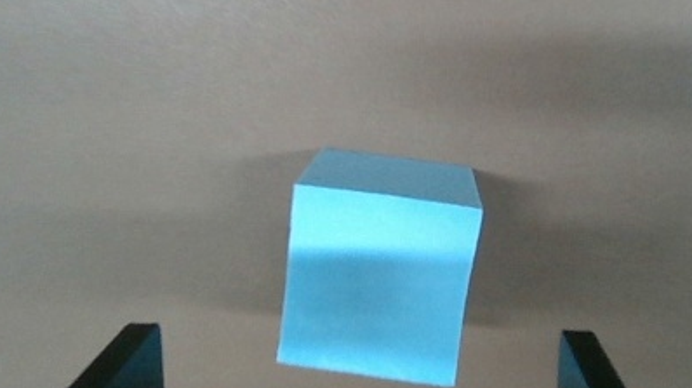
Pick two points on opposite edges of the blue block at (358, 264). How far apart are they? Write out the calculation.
Physical size ≈ 5.5 cm
Edges: (287, 255), (470, 279)
Size in pixels = √((470 − 287)² + (279 − 255)²) = 185 px
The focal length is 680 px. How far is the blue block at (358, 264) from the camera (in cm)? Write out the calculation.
Depth = focal length × physical size / size in pixels = 680 × 5.5 / 185 = 20.2 cm
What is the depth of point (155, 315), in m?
0.276
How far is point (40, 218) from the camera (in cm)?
27.2
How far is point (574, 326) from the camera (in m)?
0.270
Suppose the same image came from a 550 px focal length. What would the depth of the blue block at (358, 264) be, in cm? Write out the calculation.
Depth = focal length × physical size / size in pixels = 550 × 5.5 / 185 = 16.4 cm
